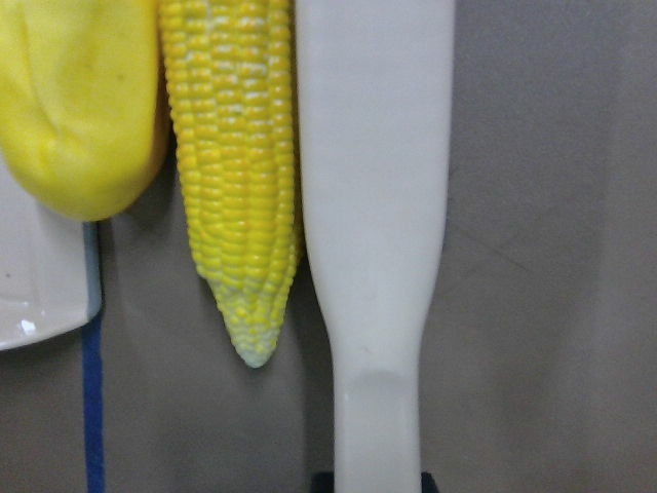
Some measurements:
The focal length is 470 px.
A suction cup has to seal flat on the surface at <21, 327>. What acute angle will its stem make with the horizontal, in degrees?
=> 59
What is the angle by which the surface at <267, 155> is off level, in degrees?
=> 25
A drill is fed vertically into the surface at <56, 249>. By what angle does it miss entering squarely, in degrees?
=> 2
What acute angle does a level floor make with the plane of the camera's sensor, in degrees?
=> 14
